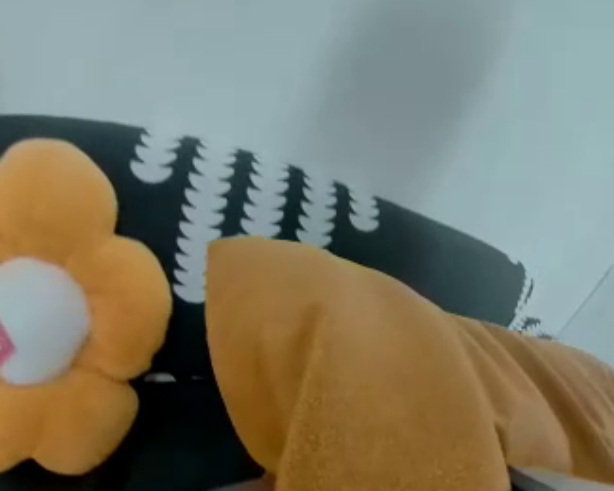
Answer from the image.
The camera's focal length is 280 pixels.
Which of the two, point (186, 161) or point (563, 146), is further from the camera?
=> point (563, 146)
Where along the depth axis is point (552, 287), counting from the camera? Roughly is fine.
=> 0.65 metres
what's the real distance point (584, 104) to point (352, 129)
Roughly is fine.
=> 0.50 metres
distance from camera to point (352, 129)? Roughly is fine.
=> 0.40 metres
